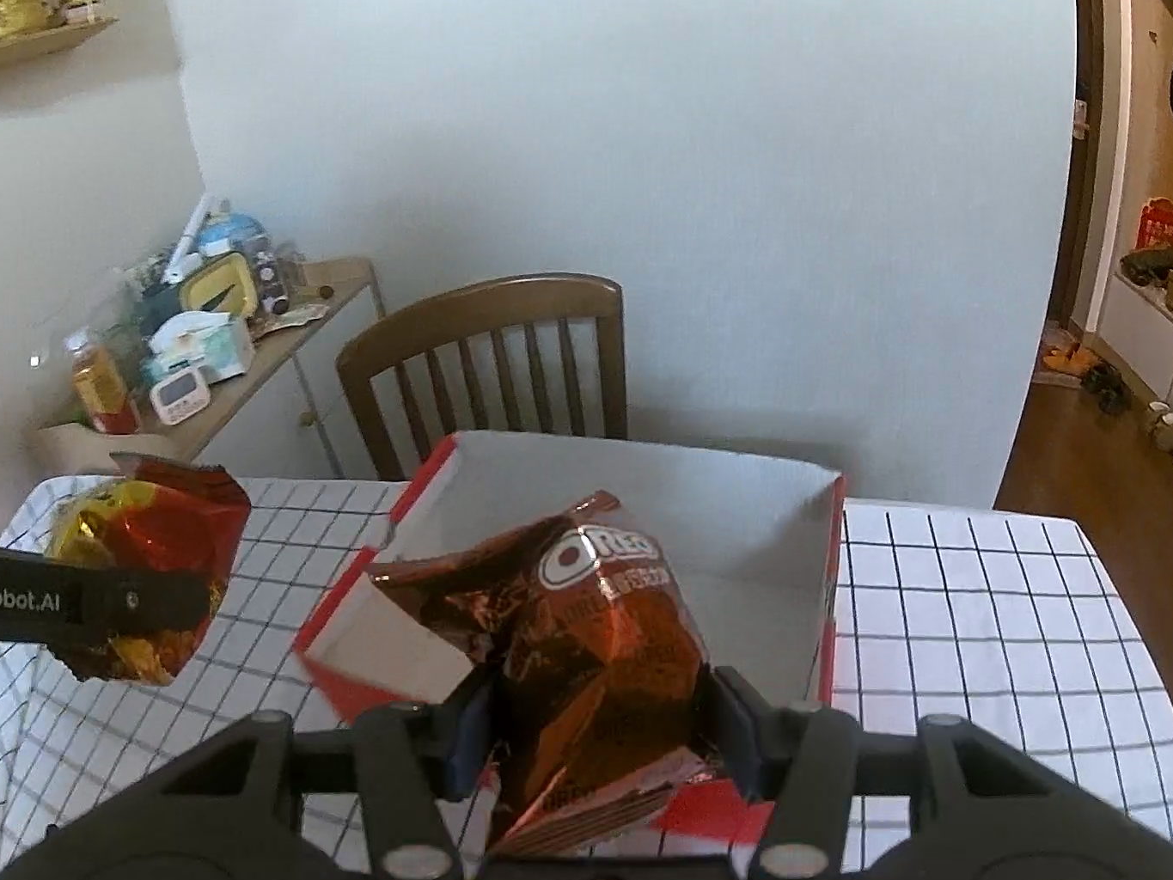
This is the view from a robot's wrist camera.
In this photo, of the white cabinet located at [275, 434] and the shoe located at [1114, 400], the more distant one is the shoe.
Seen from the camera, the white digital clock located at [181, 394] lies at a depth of 70.6 centimeters.
